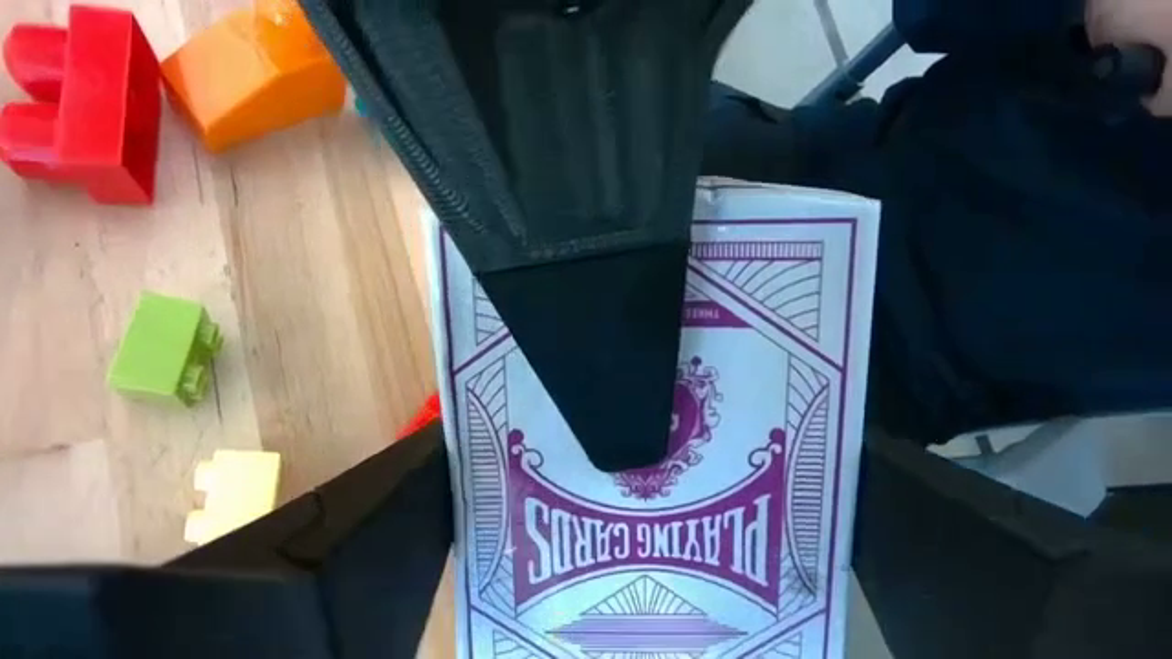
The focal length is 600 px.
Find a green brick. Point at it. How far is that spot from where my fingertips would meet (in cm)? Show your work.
Where the fingertips would meet: at (645, 438), depth ≈ 11.0 cm
Green brick: at (160, 368), depth ≈ 19.1 cm
Forward = object depth − fingertip depth = 19.1 − 11.0 = 8.1 cm
Right of the fingertips ≈ -15.0 cm
Down from the fingertips ≈ -0.8 cm
Distance = √(forward² + right² + down²) = √(8.1² + (-15.0)² + (-0.8)²) = 17.1 cm
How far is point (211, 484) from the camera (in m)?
0.191
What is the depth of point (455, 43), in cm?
6.2
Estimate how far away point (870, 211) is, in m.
0.081
